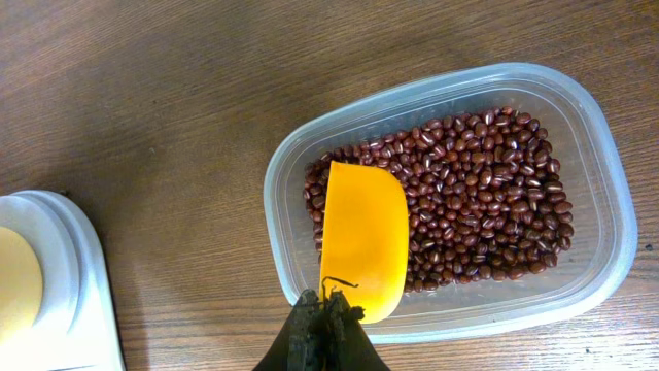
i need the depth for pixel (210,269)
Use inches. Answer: ~10.7 in
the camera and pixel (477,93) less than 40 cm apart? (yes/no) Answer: yes
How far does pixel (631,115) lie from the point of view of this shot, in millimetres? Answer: ~195 mm
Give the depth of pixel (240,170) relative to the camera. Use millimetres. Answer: ~267 mm
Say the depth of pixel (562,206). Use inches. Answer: ~6.5 in
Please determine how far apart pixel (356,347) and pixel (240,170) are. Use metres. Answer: ~0.222 m
